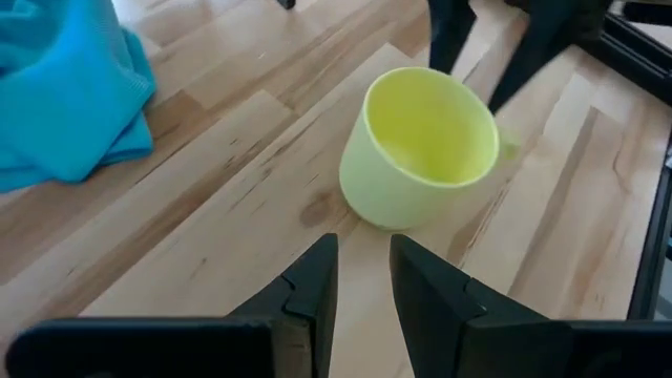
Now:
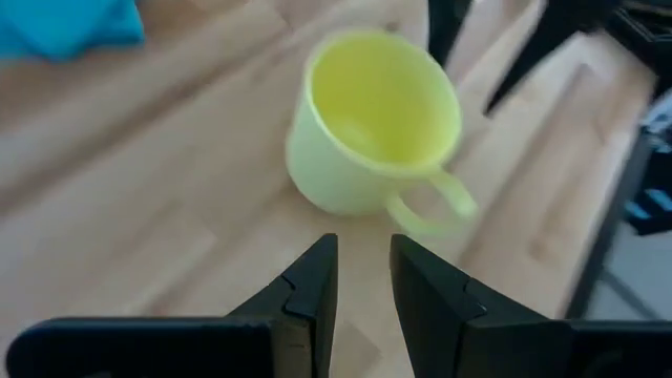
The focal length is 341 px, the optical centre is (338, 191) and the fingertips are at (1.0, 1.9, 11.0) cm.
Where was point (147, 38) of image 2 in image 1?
[155, 147]
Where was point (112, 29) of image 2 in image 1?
[122, 145]
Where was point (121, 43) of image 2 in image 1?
[131, 156]
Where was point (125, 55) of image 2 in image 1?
[134, 164]
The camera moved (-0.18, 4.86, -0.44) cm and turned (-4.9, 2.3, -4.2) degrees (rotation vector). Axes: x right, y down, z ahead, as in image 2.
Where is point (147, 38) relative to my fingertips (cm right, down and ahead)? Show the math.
In image 1: (155, 147)
Lens distortion: small
Without the rotation = (155, 147) rotated by (4.9, -2.3, 4.2) degrees = (139, 101)
Disparity in y = 101 − 38 = 63 px
Pixels from centre = 101 − 191 = -90 px
Depth = (focal length × move down − pixels from centre × move ahead) ÷ disparity = (341 × 4.86 − (-90) × (-0.44)) ÷ 63 = (1657.26 − 39.6) ÷ 63 = 1617.66 ÷ 63 = 25.7 cm
Right of the camera ≈ -14.6 cm
Down from the camera ≈ -11.7 cm
From the fingertips = (right, down, depth) − fingertips = (-14.6, -11.7, 25.7) − (1.0, 1.9, 11.0) = (-15.6, -13.6, 14.7) cm
Between the fingers? no
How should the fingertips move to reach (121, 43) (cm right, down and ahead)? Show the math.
In image 1: (131, 156)
Lens distortion: small
Without the rotation = (131, 156) rotated by (4.9, -2.3, 4.2) degrees = (113, 109)
Disparity in y = 109 − 43 = 66 px
Pixels from centre = 109 − 191 = -82 px
Depth = (focal length × move down − pixels from centre × move ahead) ÷ disparity = (341 × 4.86 − (-82) × (-0.44)) ÷ 66 = (1657.26 − 36.08) ÷ 66 = 1621.18 ÷ 66 = 24.6 cm
Right of the camera ≈ -15.9 cm
Down from the camera ≈ -10.8 cm
From the fingertips = (right, down, depth) − fingertips = (-15.9, -10.8, 24.6) − (1.0, 1.9, 11.0) = (-16.9, -12.7, 13.6) cm
Between the fingers? no
